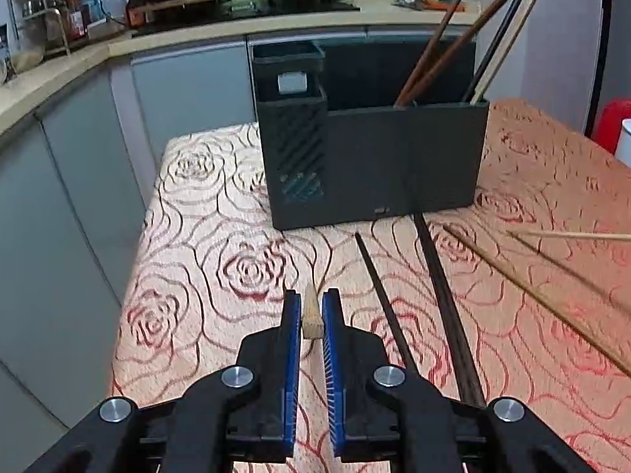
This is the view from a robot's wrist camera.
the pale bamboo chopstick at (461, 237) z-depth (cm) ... 34
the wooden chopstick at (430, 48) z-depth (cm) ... 32
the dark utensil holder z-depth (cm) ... 33
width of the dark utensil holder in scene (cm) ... 15
